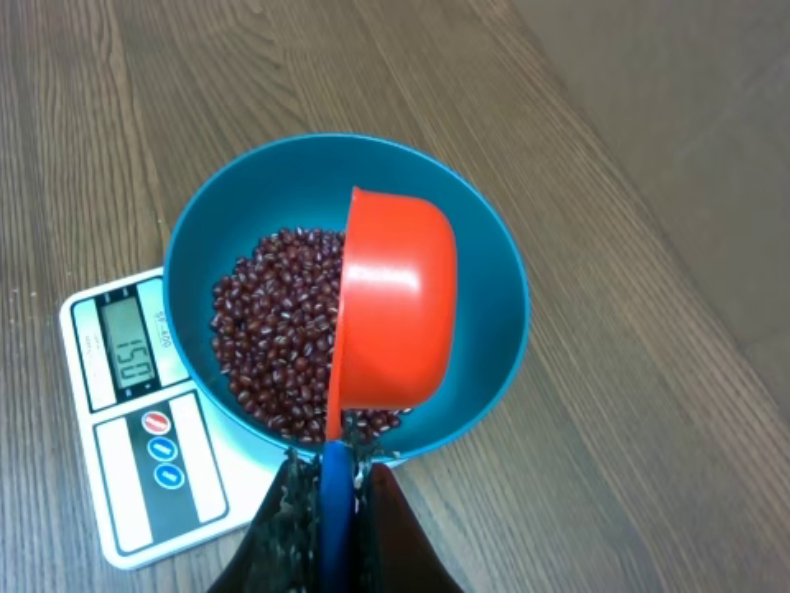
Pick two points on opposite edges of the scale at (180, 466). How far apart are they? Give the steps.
True span ≈ 15.3 cm
Opposite edges: (123, 278), (205, 541)
Span in pixels = √((205 - 123)² + (541 - 278)²) = 275 px
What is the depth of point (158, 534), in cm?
25.7
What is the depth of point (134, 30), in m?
0.431
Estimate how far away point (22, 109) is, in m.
0.378
